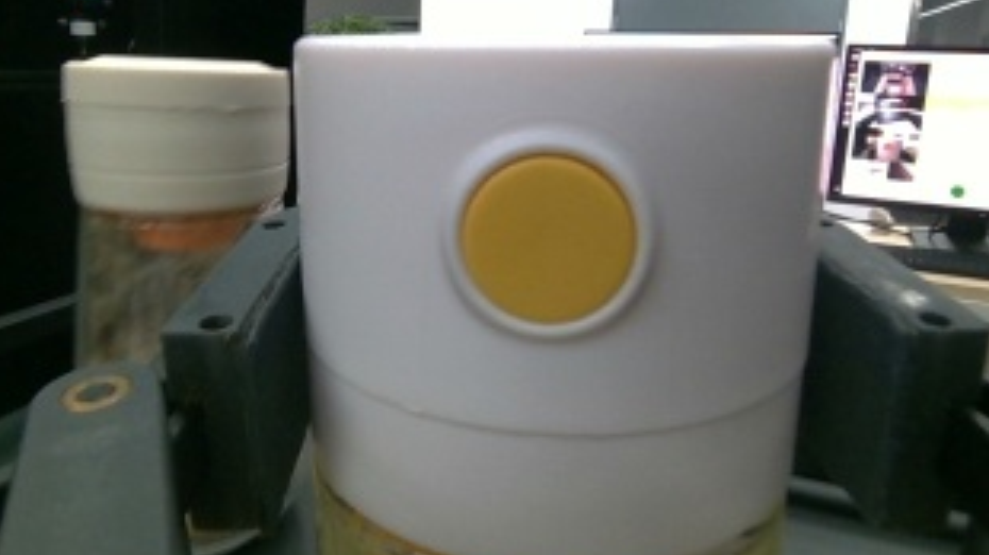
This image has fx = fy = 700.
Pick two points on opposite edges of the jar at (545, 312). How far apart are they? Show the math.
Real size ≈ 5.2 cm
Endpoints: (307, 312), (808, 312)
Size in the image = 808 − 307 = 501 px
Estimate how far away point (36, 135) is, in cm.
129.6
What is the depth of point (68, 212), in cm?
137.8
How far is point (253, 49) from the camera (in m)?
1.532
